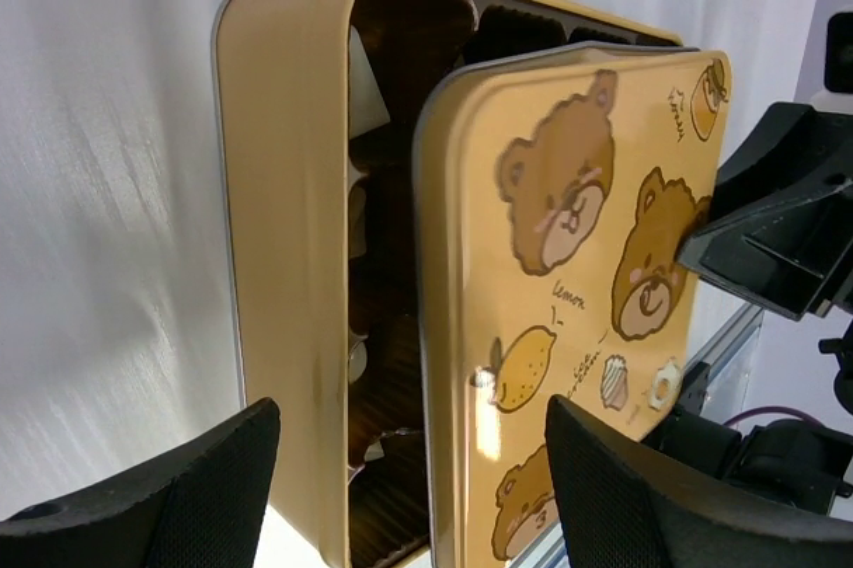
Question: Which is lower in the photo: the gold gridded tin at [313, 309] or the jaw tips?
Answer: The jaw tips.

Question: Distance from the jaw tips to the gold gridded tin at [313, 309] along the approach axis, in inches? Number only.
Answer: 0.7

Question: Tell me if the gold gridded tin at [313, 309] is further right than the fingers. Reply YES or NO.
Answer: NO.

